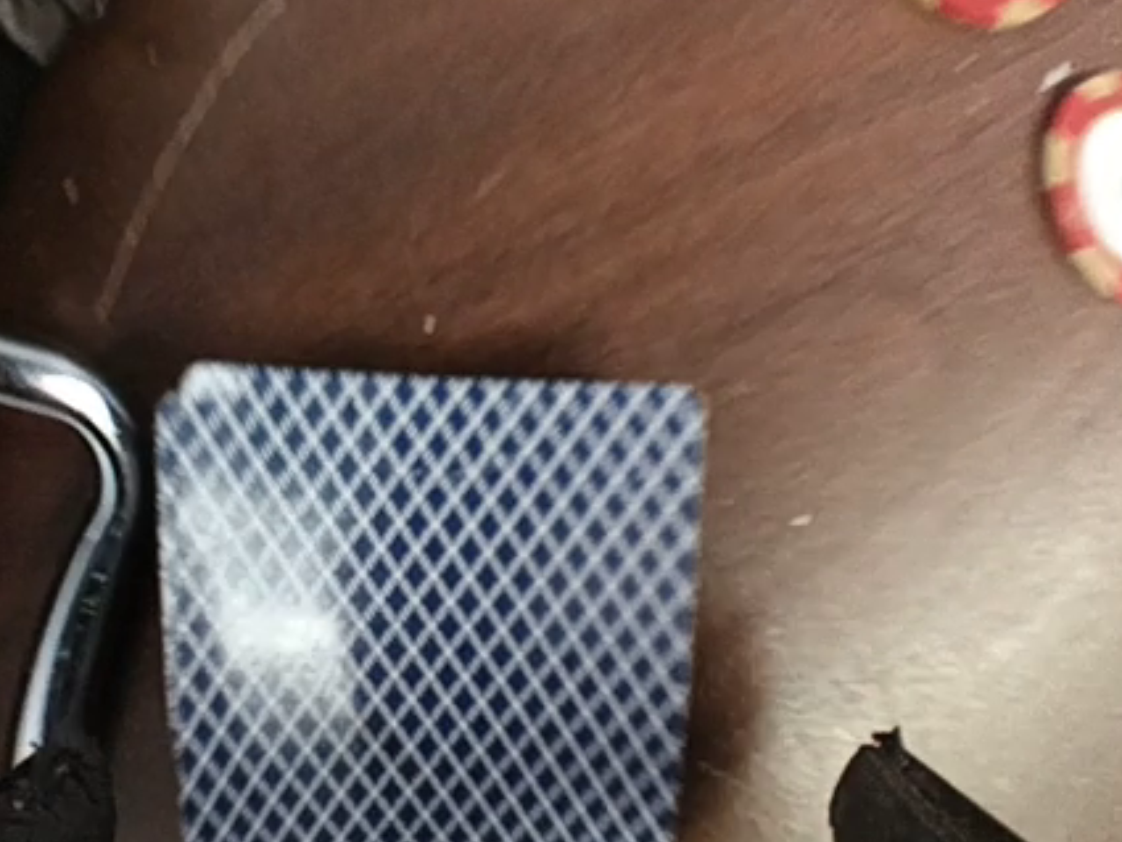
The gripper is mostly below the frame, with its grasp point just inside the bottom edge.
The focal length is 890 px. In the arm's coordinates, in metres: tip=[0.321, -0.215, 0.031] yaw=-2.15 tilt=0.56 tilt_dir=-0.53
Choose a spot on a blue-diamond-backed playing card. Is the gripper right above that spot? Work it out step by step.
Blue-diamond-backed playing card: pixel (429, 576)
Going straight down, the gripper lands at: (470, 802)
Gap right in the picture ≈ -0.004 m
Gap up in the picture ≈ 0.027 m
Picture right, in the arm's axes = (cos(yaw), sin(yaw)) = (cos(-2.15), sin(-2.15)) = (-0.547, -0.837)
Picture up, in the arm's axes = (-sin(yaw), cos(yaw)) = (0.837, -0.547)
Move = gap right × picture right + gap up × picture up = -0.004 × (-0.547, -0.837) + 0.027 × (0.837, -0.547) = (0.025, -0.011) m
New position = tip + move = (0.321, -0.215) + (0.025, -0.011) = (0.346, -0.226) m
Length of the move = √(0.025² + (-0.011)²) = 0.027 m
Lined up (within 0.02 m)? 0.027 ≥ 0.02, so no
